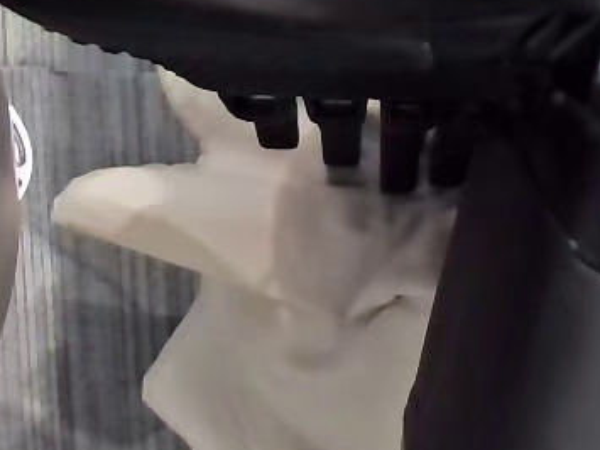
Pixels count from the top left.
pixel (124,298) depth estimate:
62 centimeters
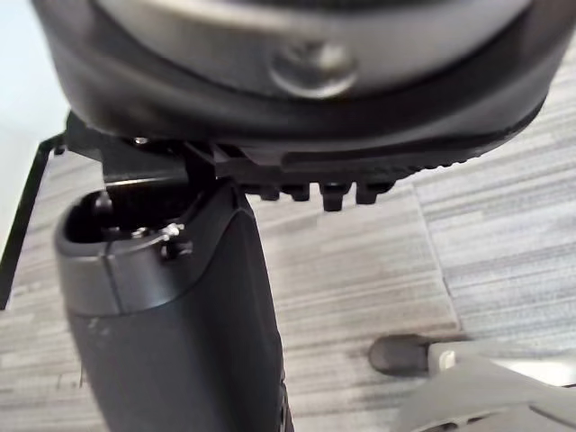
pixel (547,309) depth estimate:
48 centimeters
